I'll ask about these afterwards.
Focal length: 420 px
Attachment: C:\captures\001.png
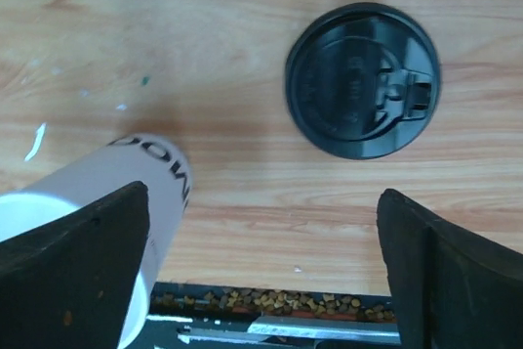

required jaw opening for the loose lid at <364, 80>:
85 mm
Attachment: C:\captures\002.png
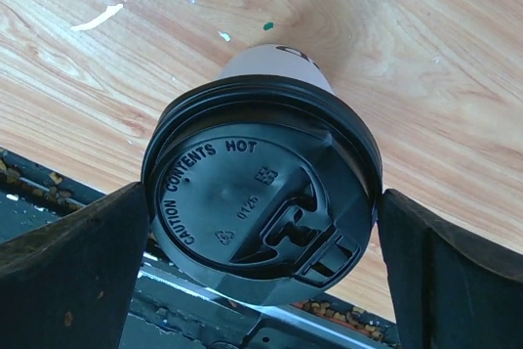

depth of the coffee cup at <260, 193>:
137 mm
